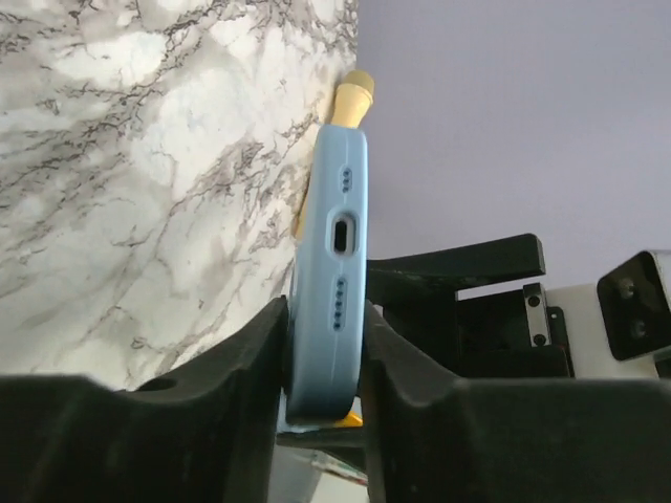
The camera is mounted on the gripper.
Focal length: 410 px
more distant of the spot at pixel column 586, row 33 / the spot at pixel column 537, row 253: The spot at pixel column 586, row 33.
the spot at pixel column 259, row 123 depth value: 36.5 centimetres.
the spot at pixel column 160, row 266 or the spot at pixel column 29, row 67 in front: The spot at pixel column 29, row 67.
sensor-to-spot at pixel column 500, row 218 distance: 69.6 centimetres.
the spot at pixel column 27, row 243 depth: 18.4 centimetres.
